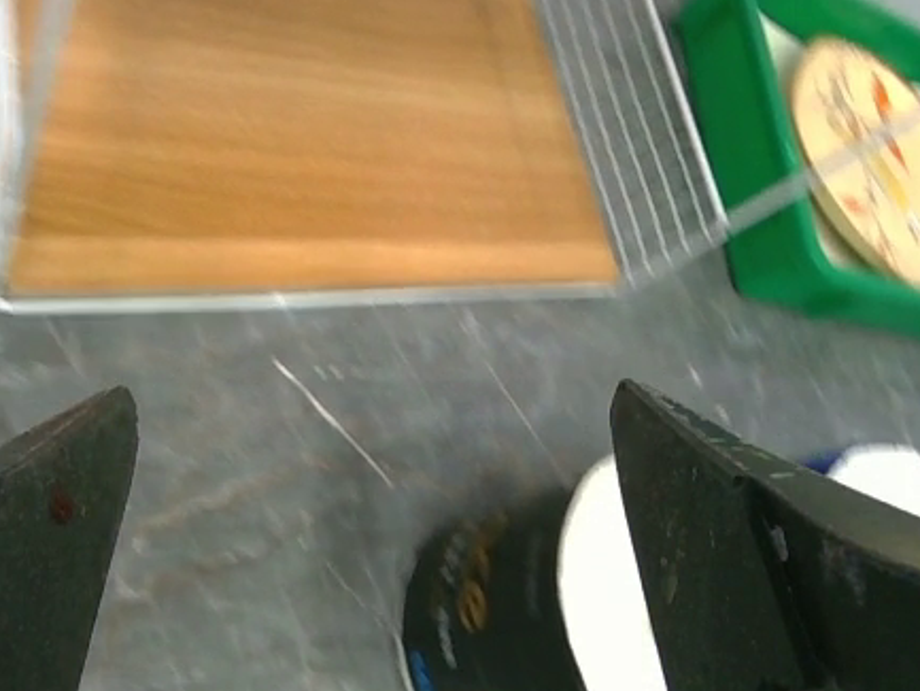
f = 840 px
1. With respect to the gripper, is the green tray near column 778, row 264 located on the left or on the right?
right
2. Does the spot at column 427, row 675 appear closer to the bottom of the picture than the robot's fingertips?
yes
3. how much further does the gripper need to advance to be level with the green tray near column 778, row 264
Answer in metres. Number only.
0.224
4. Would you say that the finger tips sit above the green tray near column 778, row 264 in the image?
no
